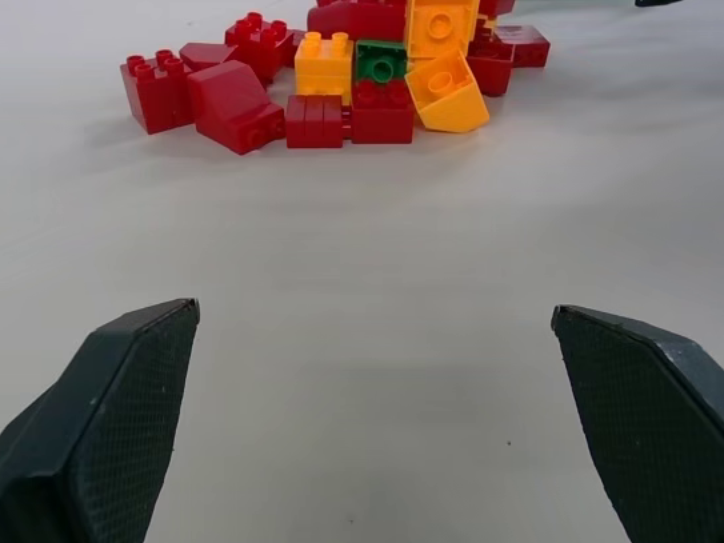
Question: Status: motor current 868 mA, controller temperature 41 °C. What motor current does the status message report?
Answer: 868 mA

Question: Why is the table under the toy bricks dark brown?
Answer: The table isn't dark brown; it is a pale whitish grey.

Question: How far does the surface at (292, 131) sit from the surface at (167, 335)? Tell me briefly.
Answer: The distance is about 175 mm.

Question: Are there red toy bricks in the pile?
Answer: Yes, there are several red toy bricks in the pile.

Question: how far the surface at (387, 66) from the green block located at (379, 62)
Tell me briefly.
Answer: I get 5 mm.

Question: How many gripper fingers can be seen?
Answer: Two gripper fingers.

